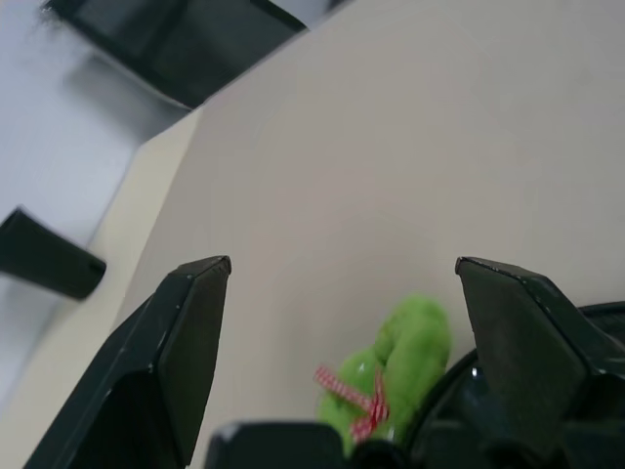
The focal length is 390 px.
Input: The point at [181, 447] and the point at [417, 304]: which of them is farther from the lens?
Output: The point at [417, 304]
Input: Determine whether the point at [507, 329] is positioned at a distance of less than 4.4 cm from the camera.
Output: No
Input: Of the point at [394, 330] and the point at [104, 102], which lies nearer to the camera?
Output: The point at [394, 330]
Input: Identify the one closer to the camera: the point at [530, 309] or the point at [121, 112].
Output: The point at [530, 309]
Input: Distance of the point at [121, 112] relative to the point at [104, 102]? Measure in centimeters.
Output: ~3.5 cm
